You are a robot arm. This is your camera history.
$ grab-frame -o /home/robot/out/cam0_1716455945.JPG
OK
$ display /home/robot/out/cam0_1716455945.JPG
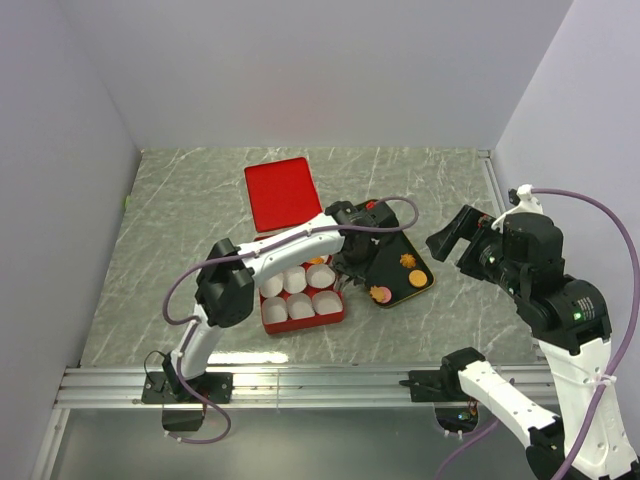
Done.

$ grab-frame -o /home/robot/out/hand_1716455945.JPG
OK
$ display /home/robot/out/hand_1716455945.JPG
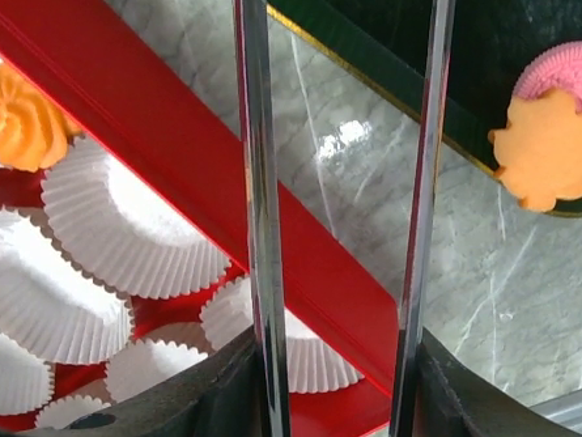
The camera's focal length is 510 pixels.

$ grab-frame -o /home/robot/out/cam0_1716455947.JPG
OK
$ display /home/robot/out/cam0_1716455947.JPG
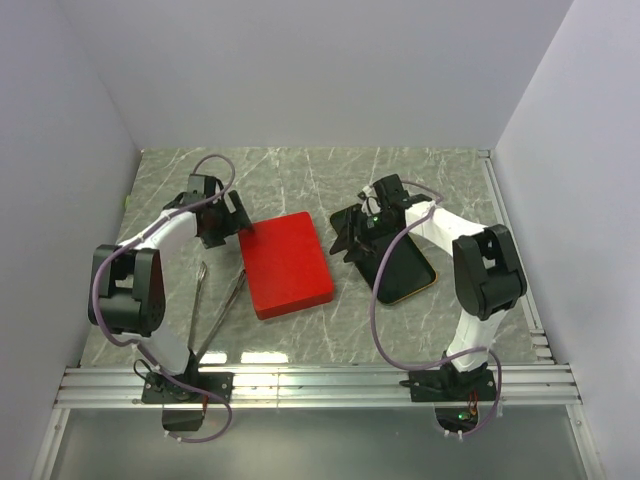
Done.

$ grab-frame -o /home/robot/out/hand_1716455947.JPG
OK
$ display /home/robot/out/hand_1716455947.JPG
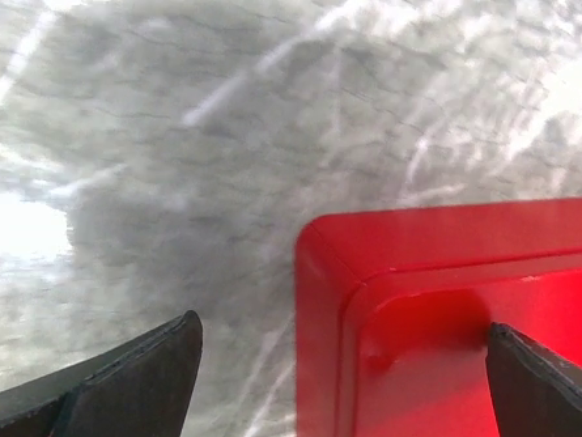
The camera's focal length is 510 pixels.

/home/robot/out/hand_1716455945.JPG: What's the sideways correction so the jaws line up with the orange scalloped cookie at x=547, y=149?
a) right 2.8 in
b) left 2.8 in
a
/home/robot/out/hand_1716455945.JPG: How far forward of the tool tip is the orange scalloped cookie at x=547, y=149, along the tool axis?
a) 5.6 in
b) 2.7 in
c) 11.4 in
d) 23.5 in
b
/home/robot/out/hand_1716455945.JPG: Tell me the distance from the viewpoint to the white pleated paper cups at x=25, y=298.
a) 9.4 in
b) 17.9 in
a
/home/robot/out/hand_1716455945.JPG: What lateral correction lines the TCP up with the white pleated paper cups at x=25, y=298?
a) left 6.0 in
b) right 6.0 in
a
